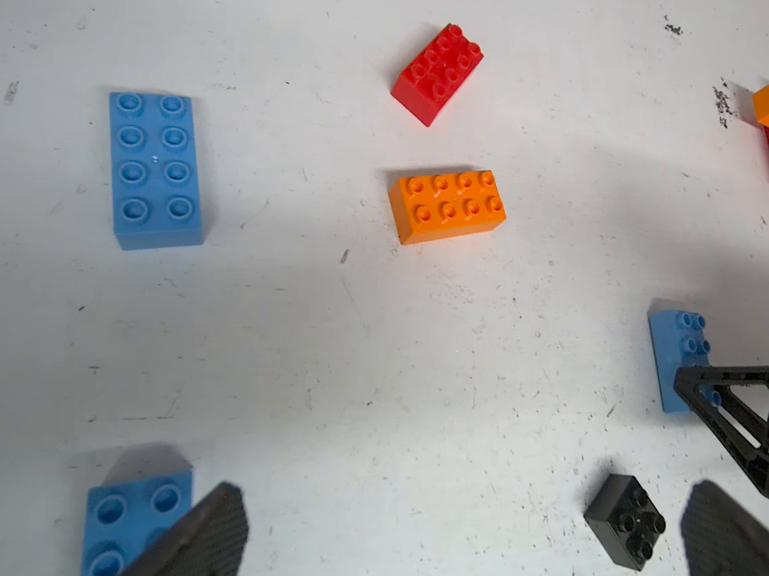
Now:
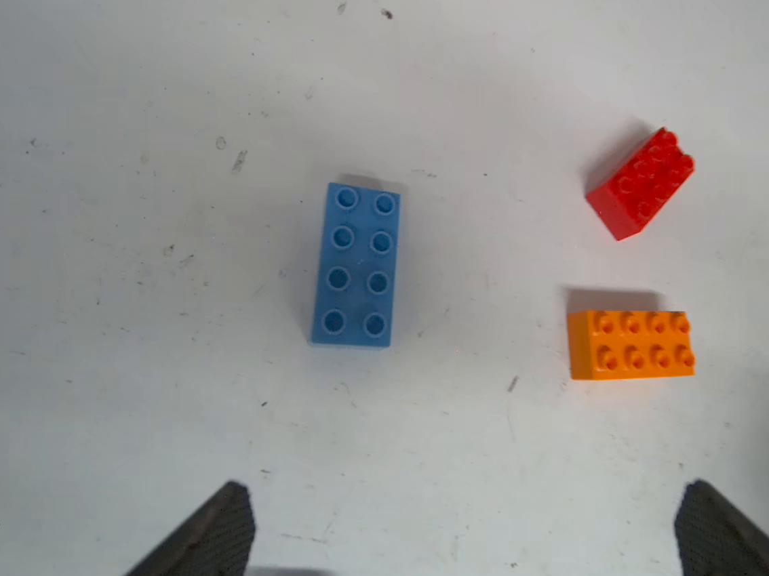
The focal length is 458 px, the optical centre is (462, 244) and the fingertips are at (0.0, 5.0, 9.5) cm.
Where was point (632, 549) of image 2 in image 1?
[480, 372]
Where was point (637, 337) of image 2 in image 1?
[448, 194]
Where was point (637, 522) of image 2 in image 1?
[481, 350]
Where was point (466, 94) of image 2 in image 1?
[255, 13]
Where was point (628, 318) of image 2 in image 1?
[437, 179]
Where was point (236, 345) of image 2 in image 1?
[38, 260]
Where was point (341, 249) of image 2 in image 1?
[131, 147]
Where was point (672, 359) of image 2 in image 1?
[483, 207]
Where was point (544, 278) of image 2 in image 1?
[361, 165]
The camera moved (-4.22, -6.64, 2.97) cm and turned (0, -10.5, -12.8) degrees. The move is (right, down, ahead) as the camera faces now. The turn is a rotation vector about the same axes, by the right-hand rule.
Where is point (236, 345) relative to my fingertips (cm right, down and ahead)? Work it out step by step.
In image 1: (38, 260)
Lens distortion: small
Without the rotation = (38, 260) rotated by (0, 10.5, 12.8) degrees = (178, 185)
Disparity in y = 185 − 345 = -160 px
Pixels from centre = 185 − 244 = -59 px
Depth = (focal length × move down − pixels from centre × move ahead) ÷ disparity = (458 × (-6.64) − (-59) × 2.97) ÷ (-160) = (-3041.12 − (-175.23)) ÷ (-160) = -2865.89 ÷ (-160) = 17.9 cm
Right of the camera ≈ -8.9 cm
Down from the camera ≈ 3.7 cm
From the fingertips = (right, down, depth) − fingertips = (-8.9, 3.7, 17.9) − (0.0, 5.0, 9.5) = (-8.9, -1.3, 8.4) cm
Between the fingers? no
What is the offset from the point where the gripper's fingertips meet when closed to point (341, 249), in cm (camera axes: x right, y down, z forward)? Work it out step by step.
In image 1: (131, 147)
Lens distortion: small
Without the rotation = (131, 147) rotated by (0, 10.5, 12.8) degrees = (270, 101)
Disparity in y = 101 − 249 = -148 px
Pixels from centre = 101 − 244 = -143 px
Depth = (focal length × move down − pixels from centre × move ahead) ÷ disparity = (458 × (-6.64) − (-143) × 2.97) ÷ (-148) = (-3041.12 − (-424.71)) ÷ (-148) = -2616.41 ÷ (-148) = 17.7 cm
Right of the camera = (x − centre x) × depth ÷ focal length = (341 − 462) × 17.7 ÷ 458 = -4.7 cm
Down from the camera = (y − centre y) × depth ÷ focal length = (249 − 244) × 17.7 ÷ 458 = 0.2 cm
From the fingertips = (right, down, depth) − fingertips = (-4.7, 0.2, 17.7) − (0.0, 5.0, 9.5) = (-4.7, -4.8, 8.2) cm
Between the fingers? no
